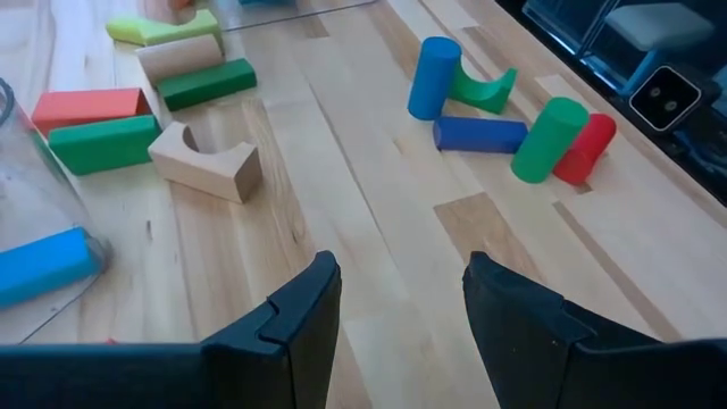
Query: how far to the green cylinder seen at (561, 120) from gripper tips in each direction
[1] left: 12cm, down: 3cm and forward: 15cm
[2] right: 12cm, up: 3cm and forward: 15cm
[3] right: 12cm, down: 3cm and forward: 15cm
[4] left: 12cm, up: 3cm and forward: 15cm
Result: 2
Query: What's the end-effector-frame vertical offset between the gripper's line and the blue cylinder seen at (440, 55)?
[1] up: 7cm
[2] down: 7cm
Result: 1
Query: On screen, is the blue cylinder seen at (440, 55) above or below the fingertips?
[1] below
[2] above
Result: 2
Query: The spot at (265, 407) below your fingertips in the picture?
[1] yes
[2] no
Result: 1
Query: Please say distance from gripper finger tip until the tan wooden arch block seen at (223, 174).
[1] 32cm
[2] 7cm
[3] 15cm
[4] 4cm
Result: 3
